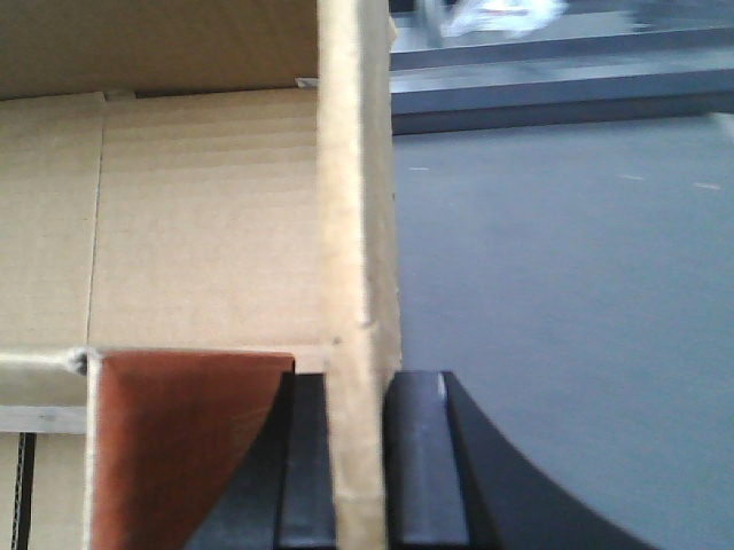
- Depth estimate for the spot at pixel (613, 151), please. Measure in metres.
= 0.798
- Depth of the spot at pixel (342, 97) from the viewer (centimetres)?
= 8.8
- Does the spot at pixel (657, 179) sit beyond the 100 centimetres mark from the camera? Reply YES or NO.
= NO.
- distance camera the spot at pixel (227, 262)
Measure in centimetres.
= 29.6
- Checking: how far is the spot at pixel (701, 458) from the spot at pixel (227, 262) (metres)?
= 0.443
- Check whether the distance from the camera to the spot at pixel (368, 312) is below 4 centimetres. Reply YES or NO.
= NO.
